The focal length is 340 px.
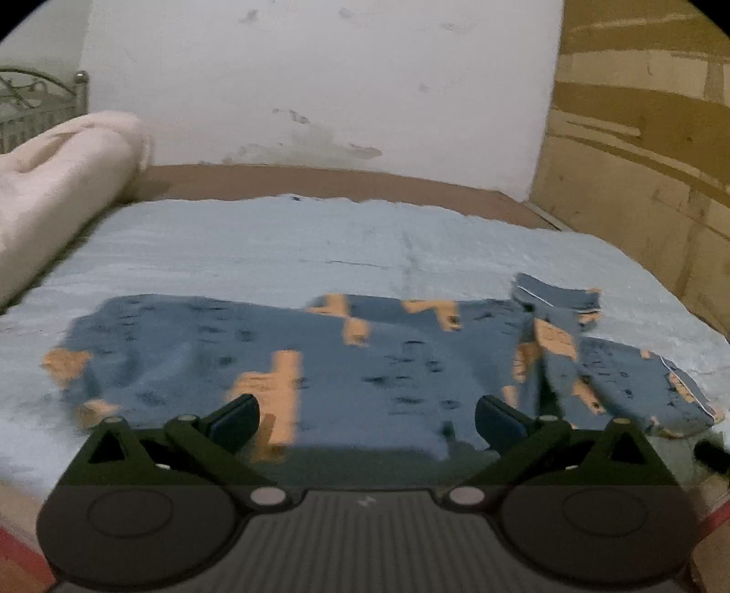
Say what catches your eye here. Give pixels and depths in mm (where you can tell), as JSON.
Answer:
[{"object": "wooden panel", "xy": [639, 137]}, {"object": "blue pants", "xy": [347, 361], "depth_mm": 247}, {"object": "light blue bed cover", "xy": [320, 237], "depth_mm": 488}, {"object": "rolled cream duvet", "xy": [59, 183]}]

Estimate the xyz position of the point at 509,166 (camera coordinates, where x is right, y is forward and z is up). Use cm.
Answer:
(64.2, 135.3, 69.4)

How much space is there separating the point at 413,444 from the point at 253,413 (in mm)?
101

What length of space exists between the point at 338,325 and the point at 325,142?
1.267 metres

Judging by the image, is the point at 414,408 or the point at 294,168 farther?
the point at 294,168

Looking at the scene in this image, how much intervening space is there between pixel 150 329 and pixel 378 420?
183 mm

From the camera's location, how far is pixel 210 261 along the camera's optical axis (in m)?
0.393

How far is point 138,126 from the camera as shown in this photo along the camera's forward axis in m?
0.628

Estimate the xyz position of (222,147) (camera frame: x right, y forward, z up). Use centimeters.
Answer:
(-64.3, 124.7, 74.6)

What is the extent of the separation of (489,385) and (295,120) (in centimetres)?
136.8

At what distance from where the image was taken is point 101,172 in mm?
454

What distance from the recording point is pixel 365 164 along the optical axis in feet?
4.416

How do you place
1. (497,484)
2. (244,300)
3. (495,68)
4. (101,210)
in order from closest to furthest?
(497,484) < (244,300) < (101,210) < (495,68)

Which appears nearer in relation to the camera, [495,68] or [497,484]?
[497,484]

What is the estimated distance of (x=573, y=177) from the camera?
107.5cm

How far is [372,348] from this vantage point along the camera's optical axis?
0.862ft

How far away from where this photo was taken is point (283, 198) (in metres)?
0.637

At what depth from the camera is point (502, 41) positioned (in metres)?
1.019
